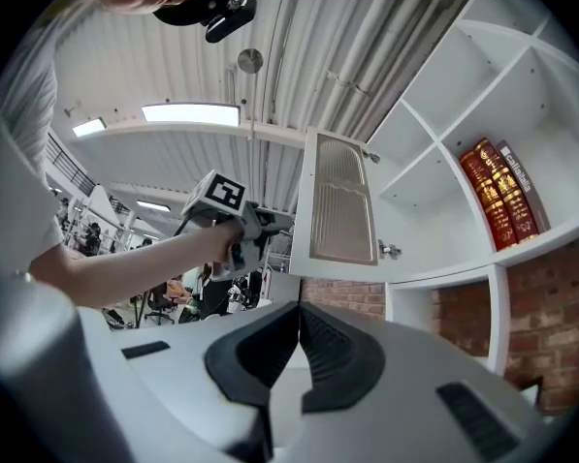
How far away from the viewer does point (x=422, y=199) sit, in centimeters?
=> approximately 44.0 cm
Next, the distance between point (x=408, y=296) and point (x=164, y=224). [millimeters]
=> approximately 5779 mm
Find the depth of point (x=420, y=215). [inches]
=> approximately 19.0 in
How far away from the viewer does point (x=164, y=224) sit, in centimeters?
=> approximately 401.7 cm
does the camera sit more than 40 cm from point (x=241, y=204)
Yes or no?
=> no
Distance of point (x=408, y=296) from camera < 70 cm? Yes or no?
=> yes
